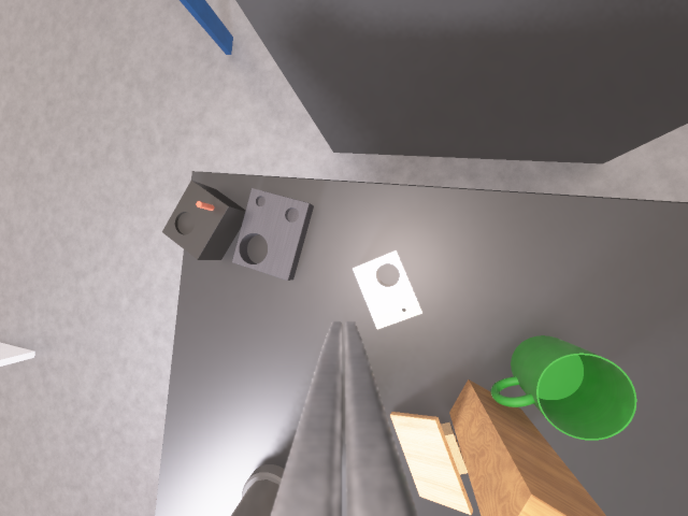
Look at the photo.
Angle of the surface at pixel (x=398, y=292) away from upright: 90 degrees
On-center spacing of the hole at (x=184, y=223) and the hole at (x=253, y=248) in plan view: 0.10 metres
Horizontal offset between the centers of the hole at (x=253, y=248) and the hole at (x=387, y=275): 0.21 metres
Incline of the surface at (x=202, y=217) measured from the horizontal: 0 degrees
